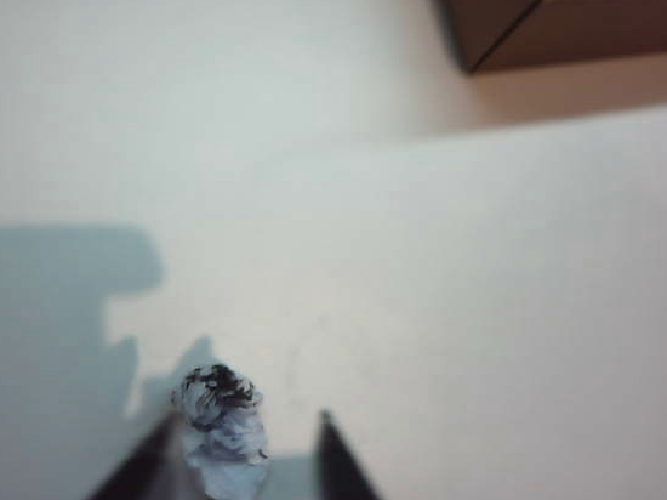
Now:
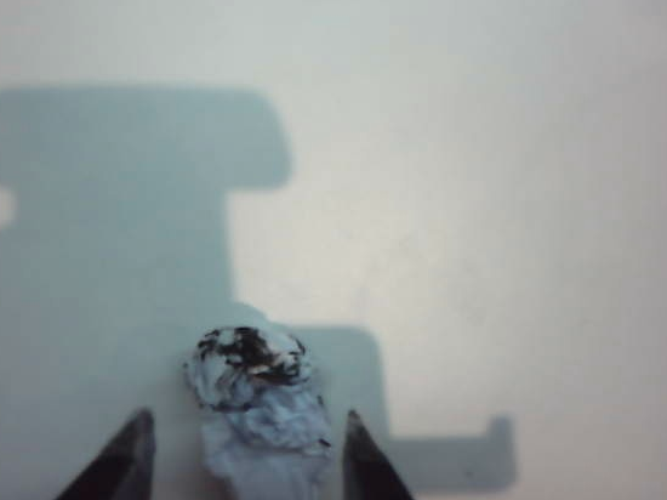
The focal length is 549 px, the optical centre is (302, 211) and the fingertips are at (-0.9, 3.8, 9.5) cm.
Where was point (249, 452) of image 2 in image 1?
[209, 461]
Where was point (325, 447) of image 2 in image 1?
[263, 458]
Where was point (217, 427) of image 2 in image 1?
[192, 438]
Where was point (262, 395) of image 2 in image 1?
[223, 416]
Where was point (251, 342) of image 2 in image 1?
[223, 373]
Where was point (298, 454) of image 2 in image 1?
[244, 463]
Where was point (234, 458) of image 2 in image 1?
[200, 464]
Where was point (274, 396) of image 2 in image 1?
[232, 417]
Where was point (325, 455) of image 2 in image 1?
[263, 465]
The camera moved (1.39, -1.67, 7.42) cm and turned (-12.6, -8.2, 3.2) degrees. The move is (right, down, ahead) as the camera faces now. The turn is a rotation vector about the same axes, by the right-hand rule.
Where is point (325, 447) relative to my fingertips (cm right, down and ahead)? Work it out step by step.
Same point in image 1: (263, 458)
Lens distortion: small
Without the rotation = (263, 458) rotated by (12.6, 8.2, -3.2) degrees = (352, 324)
Disparity in y = 324 − 447 = -123 px
Pixels from centre = 324 − 211 = 113 px
Depth = (focal length × move down − pixels from centre × move ahead) / disparity = (549 × (-1.67) − 113 × 7.42) / (-123) = (-916.83 − 838.46) / (-123) = -1755.29 / (-123) = 14.3 cm
Right of the camera = (x − centre x) × depth / focal length = (325 − 302) × 14.3 / 549 = 0.6 cm
Down from the camera = (y − centre y) × depth / focal length = (447 − 211) × 14.3 / 549 = 6.1 cm
From the fingertips = (right, down, depth) − fingertips = (0.6, 6.1, 14.3) − (-0.9, 3.8, 9.5) = (1.5, 2.3, 4.8) cm
Would closing now pinch that exact spot? no
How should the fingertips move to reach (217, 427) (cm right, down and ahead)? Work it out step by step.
Same point in image 1: (192, 438)
Lens distortion: small
Without the rotation = (192, 438) rotated by (12.6, 8.2, -3.2) degrees = (285, 307)
Disparity in y = 307 − 427 = -120 px
Pixels from centre = 307 − 211 = 96 px
Depth = (focal length × move down − pixels from centre × move ahead) / disparity = (549 × (-1.67) − 96 × 7.42) / (-120) = (-916.83 − 712.32) / (-120) = -1629.15 / (-120) = 13.6 cm
Right of the camera = (x − centre x) × depth / focal length = (217 − 302) × 13.6 / 549 = -2.1 cm
Down from the camera = (y − centre y) × depth / focal length = (427 − 211) × 13.6 / 549 = 5.4 cm
From the fingertips = (right, down, depth) − fingertips = (-2.1, 5.4, 13.6) − (-0.9, 3.8, 9.5) = (-1.2, 1.6, 4.1) cm
Would closing now pinch that exact spot? no
